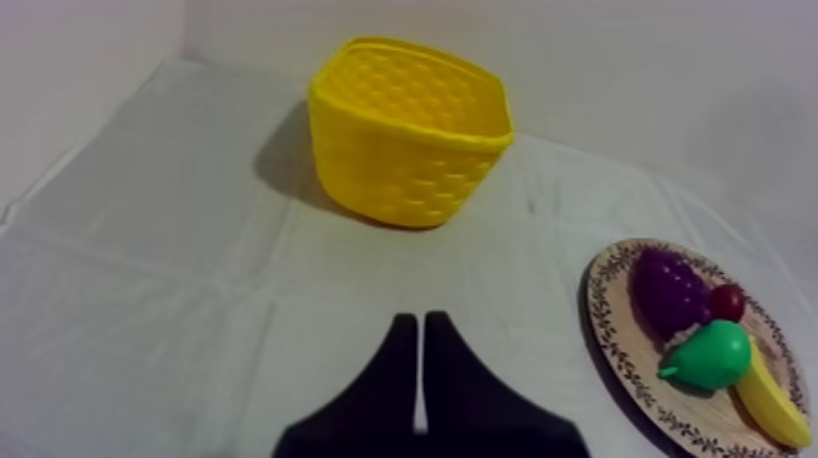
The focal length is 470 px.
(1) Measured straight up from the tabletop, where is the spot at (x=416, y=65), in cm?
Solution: 8.9
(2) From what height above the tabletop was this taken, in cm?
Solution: 28.0
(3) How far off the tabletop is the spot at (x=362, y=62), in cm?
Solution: 8.4
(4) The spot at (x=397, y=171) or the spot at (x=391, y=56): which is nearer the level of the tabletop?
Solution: spot at (x=397, y=171)
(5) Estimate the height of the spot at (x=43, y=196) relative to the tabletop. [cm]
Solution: 0.0
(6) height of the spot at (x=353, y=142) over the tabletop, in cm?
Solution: 8.2
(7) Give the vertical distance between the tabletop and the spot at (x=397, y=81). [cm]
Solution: 6.3
